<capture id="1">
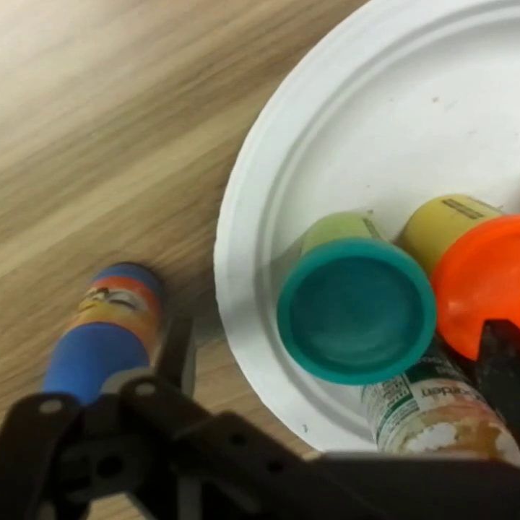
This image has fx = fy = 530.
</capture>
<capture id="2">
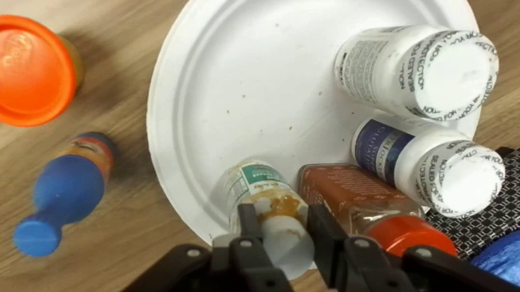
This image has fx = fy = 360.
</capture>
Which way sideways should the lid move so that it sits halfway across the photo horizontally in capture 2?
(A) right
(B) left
(A)
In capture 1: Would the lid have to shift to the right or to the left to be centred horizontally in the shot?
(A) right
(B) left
(B)
